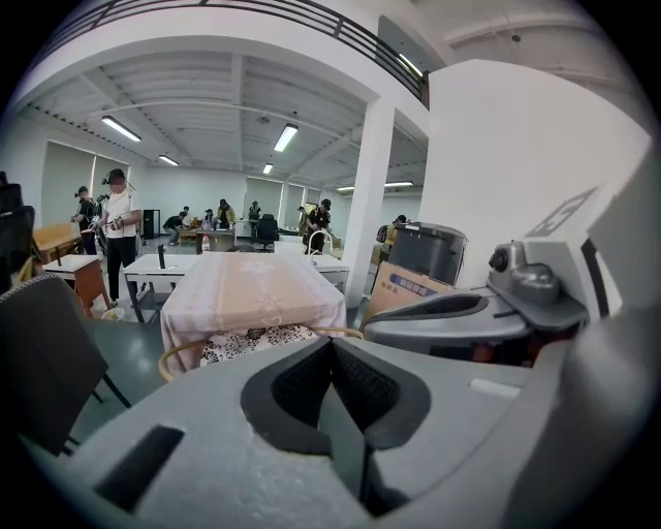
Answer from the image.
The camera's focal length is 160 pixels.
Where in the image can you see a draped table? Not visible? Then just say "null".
<248, 289>
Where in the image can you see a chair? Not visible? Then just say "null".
<254, 340>
